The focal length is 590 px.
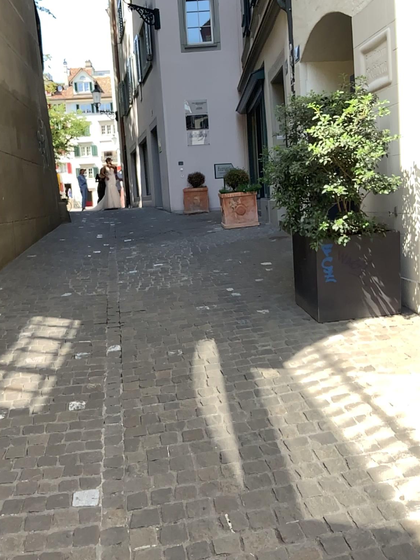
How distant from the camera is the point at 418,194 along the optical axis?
13.3 ft

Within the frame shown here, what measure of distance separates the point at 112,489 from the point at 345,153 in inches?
101

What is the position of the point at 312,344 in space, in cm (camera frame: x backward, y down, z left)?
(-377, 41, -65)

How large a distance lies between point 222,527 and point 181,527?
0.15 meters

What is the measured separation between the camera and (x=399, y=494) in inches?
87.6

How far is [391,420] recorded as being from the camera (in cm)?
272

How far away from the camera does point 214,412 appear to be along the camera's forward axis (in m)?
2.98

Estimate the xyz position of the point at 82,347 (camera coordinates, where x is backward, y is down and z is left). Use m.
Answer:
(-4.05, 0.46, 0.88)

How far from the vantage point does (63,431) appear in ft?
9.42

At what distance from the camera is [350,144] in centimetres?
373

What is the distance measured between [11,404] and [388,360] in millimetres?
2105

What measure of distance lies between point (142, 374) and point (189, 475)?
1.14 meters

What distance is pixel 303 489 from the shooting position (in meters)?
2.31

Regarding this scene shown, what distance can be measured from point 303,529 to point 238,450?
570mm

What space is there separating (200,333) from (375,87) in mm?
2329

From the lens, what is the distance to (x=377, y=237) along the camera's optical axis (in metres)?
4.11

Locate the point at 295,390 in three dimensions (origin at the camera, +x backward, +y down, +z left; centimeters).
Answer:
(-312, 58, -45)

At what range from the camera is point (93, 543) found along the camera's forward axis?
2.11m
